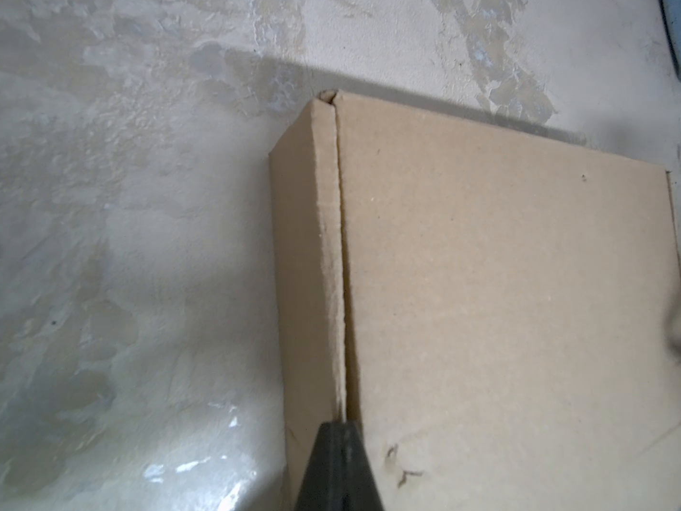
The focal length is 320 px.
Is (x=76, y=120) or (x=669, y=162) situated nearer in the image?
(x=76, y=120)

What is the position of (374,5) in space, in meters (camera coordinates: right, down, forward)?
(0.019, -0.132, 0.183)

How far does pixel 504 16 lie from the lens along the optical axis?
247 mm

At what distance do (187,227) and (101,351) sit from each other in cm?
5.0

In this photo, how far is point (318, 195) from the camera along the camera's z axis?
10.0 cm

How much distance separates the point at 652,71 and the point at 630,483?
1.486 ft

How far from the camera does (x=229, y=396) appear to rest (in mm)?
130

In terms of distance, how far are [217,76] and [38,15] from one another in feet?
0.192

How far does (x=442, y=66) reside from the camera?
208mm

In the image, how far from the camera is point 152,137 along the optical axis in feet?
0.402

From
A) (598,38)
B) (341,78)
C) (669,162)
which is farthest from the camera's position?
(669,162)

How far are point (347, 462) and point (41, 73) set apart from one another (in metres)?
0.149

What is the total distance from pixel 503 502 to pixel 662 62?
1.831 ft

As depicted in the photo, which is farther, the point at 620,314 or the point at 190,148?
the point at 620,314

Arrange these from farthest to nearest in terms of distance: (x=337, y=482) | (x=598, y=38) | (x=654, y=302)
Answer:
(x=598, y=38), (x=654, y=302), (x=337, y=482)

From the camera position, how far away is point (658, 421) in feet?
0.656

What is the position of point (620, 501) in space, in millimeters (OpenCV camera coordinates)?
(148, 122, 172)

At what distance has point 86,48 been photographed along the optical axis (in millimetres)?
114

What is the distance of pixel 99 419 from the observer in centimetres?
10.9

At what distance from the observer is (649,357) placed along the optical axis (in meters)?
0.198

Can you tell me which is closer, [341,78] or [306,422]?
[306,422]

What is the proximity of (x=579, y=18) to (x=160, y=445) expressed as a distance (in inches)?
17.65

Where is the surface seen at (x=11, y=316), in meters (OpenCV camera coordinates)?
(-0.103, 0.018, 0.100)
